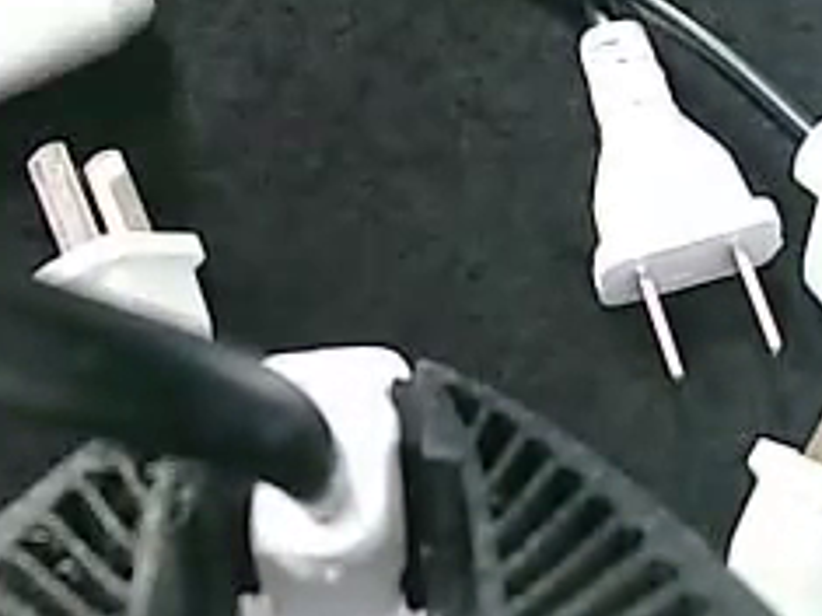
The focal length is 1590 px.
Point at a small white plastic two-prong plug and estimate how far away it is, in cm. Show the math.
Position in the image: (683, 222)
Endpoints: (596, 203), (753, 195)
Span in pixels = sqrt((753 - 596)**2 + (203 - 195)**2) = 157 px
Physical span ~ 2.0 cm
Distance = focal length * physical span / span in pixels = 1590 * 2.0 / 157 = 20.3 cm
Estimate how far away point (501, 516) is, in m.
0.11
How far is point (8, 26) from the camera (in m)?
0.21
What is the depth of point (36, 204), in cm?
22.3
